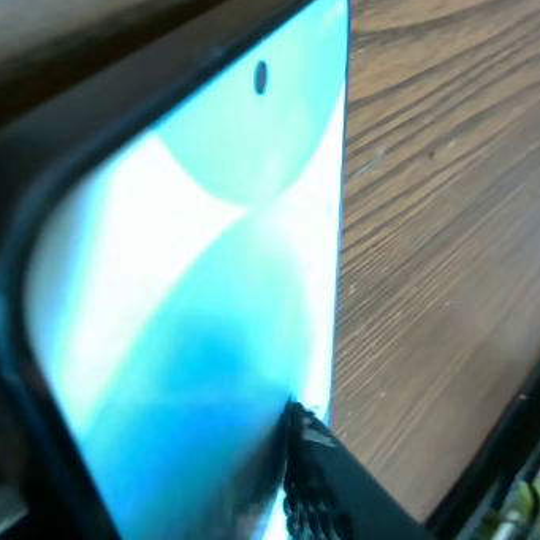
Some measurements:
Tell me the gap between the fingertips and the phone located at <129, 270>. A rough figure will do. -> About 5 cm straight-line.
